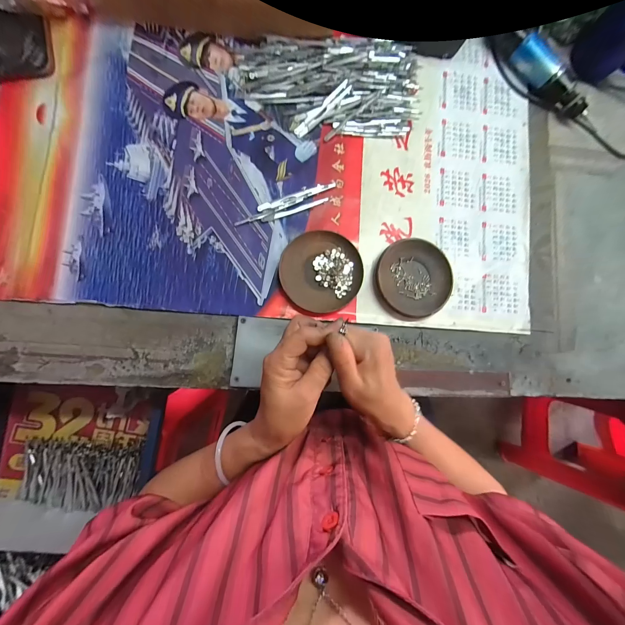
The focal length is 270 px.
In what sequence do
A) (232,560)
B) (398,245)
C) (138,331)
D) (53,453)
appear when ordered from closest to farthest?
(232,560), (138,331), (398,245), (53,453)

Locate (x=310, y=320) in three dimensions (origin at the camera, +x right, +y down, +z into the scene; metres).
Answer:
(-0.002, 0.008, 0.281)

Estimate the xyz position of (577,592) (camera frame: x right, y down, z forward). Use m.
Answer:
(0.160, 0.170, 0.166)

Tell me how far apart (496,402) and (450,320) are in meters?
0.814

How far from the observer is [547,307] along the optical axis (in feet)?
1.421

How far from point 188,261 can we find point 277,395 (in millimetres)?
240

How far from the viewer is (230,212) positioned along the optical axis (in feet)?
1.282

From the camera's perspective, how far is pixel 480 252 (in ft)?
1.423

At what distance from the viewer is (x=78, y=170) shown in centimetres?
37.3

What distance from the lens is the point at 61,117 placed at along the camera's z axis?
37.6cm

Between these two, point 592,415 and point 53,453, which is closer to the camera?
point 53,453

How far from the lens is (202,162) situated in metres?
0.396

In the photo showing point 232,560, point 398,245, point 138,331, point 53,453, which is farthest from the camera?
point 53,453

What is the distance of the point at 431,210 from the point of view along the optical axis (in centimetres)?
42.9

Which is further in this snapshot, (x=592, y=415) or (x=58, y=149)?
(x=592, y=415)

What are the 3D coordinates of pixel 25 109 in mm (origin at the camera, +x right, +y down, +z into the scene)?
(-385, -273, 368)

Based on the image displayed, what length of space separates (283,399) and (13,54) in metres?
0.593

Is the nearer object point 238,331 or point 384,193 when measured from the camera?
point 238,331

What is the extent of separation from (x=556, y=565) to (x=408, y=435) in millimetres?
128

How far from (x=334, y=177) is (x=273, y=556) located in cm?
43.8

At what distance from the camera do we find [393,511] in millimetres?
212

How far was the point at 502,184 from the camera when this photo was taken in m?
0.447

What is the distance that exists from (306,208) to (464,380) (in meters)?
0.345
